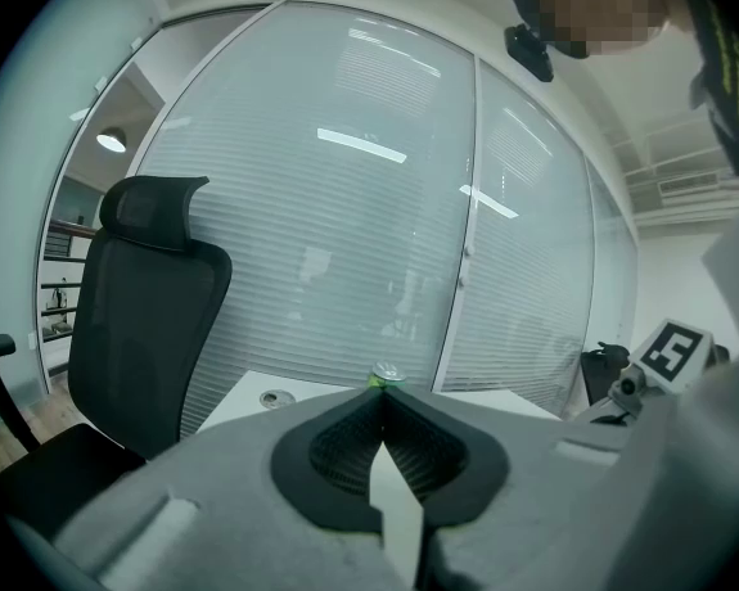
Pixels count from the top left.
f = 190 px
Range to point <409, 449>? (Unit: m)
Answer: 0.075 m
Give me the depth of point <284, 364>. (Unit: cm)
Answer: 47.4 cm
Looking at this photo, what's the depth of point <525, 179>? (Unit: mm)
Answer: 597 mm
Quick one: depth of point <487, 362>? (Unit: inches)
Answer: 23.2 in
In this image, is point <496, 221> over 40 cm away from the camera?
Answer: Yes
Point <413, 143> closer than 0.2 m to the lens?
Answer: No
